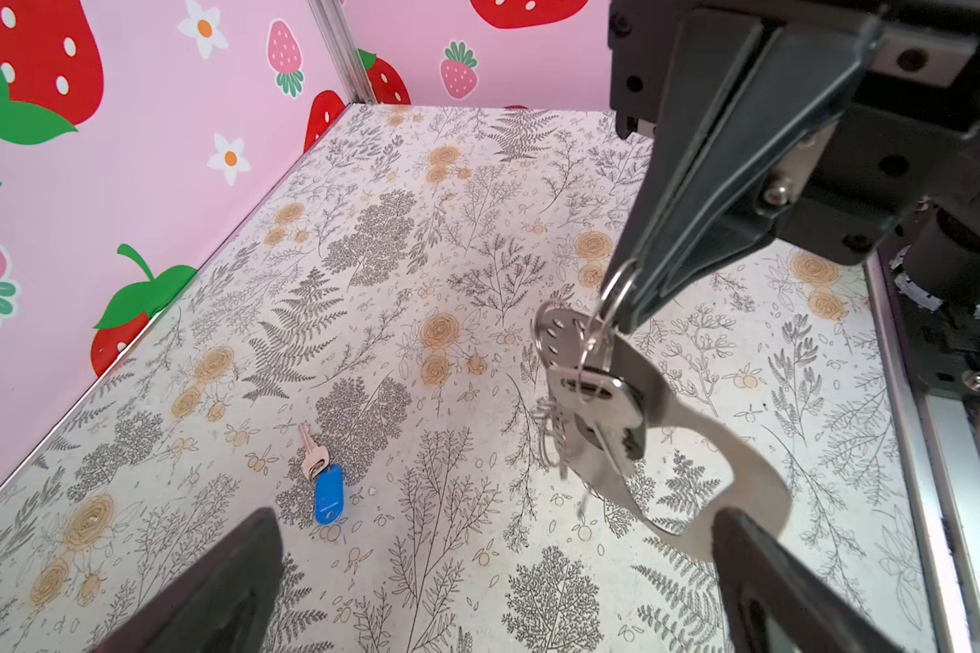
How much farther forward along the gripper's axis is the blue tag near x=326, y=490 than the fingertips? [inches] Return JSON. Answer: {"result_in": 7}
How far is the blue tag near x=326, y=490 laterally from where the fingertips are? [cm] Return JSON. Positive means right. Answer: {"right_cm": -13}
